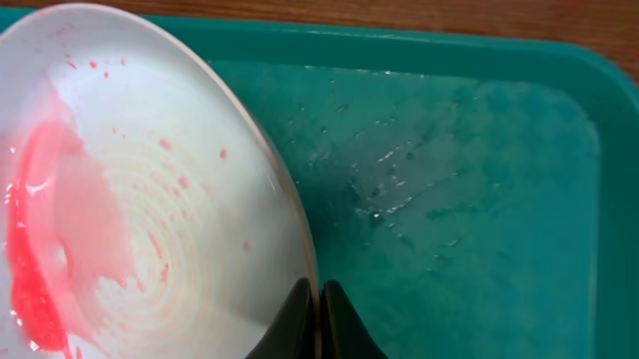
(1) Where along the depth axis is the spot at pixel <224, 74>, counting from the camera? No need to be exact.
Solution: The spot at pixel <224, 74> sits about 0.18 metres away.
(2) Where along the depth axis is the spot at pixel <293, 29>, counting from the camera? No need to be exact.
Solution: The spot at pixel <293, 29> sits about 0.17 metres away.
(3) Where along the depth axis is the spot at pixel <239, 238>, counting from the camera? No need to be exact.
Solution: The spot at pixel <239, 238> sits about 0.11 metres away.
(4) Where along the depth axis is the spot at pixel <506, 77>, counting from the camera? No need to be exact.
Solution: The spot at pixel <506, 77> sits about 0.17 metres away.
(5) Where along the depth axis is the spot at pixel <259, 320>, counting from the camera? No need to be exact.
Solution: The spot at pixel <259, 320> sits about 0.11 metres away.
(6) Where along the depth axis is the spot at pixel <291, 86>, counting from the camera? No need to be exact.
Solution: The spot at pixel <291, 86> sits about 0.18 metres away.
